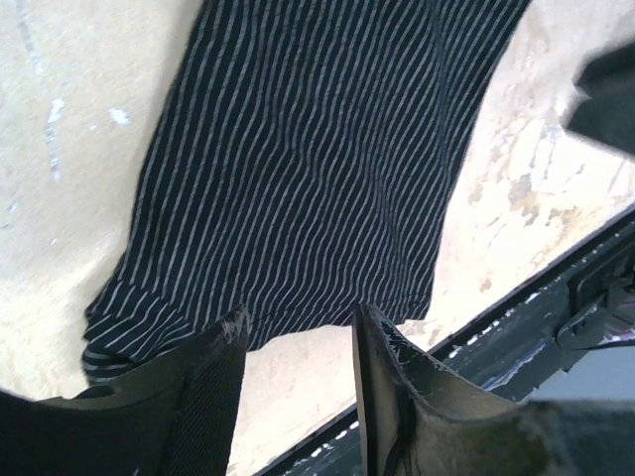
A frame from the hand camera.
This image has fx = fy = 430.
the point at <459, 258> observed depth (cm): 30.0
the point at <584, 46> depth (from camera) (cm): 28.4
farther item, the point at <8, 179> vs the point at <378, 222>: point at <378, 222>
